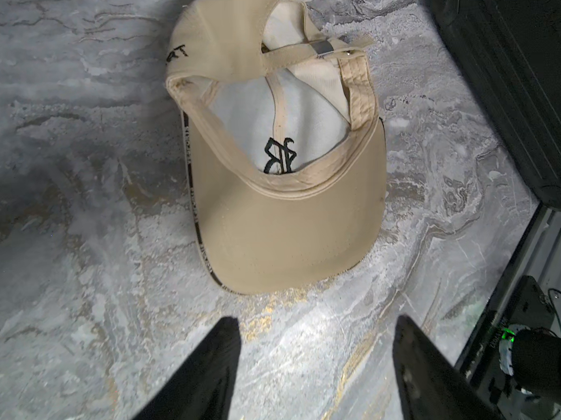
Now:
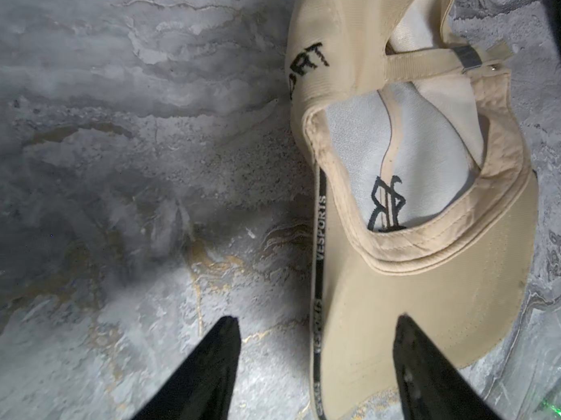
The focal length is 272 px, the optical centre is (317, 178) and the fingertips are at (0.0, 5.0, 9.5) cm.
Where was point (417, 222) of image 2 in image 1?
[303, 166]
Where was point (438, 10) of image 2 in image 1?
[302, 19]
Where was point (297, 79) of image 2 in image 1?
[167, 65]
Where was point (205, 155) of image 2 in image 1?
[137, 129]
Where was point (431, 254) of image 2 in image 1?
[313, 186]
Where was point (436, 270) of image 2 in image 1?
[316, 197]
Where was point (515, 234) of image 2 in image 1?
[372, 165]
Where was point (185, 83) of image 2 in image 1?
[120, 85]
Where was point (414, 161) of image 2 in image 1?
[302, 126]
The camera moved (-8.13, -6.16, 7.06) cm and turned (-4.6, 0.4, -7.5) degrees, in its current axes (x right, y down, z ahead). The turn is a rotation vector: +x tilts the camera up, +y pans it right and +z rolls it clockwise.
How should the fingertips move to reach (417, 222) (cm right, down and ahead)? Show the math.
Same point in image 1: (303, 166)
Lens distortion: small
Without the rotation = (303, 166) rotated by (4.6, -0.4, 7.5) degrees = (304, 142)
Parallax in x = 304 - 417 = -113 px
Pixels from centre = 304 - 317 = -13 px
Depth = (focal length × move right - pixels from centre × move ahead) / parallax = (272 × (-8.13) - (-13) × 7.06) / (-113) = (-2211.36 - (-91.78)) / (-113) = -2119.58 / (-113) = 18.8 cm
Right of the camera ≈ 7.0 cm
Down from the camera ≈ 2.8 cm
Offset = (right, down, depth) - fingertips = (7.0, 2.8, 18.8) - (0.0, 5.0, 9.5) = (7.0, -2.2, 9.3) cm
Would the fingertips close on that exact spot? no
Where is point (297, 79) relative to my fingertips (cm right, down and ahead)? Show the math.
Same point in image 1: (167, 65)
Lens distortion: small
Without the rotation = (167, 65) rotated by (4.6, -0.4, 7.5) degrees = (177, 18)
Parallax in x = 177 - 297 = -120 px
Pixels from centre = 177 - 317 = -140 px
Depth = (focal length × move right - pixels from centre × move ahead) / parallax = (272 × (-8.13) - (-140) × 7.06) / (-120) = (-2211.36 - (-988.4)) / (-120) = -1222.96 / (-120) = 10.2 cm
Right of the camera ≈ -0.8 cm
Down from the camera ≈ -3.5 cm
Offset = (right, down, depth) - fingertips = (-0.8, -3.5, 10.2) - (0.0, 5.0, 9.5) = (-0.8, -8.5, 0.7) cm
Would the fingertips close on that exact spot? no
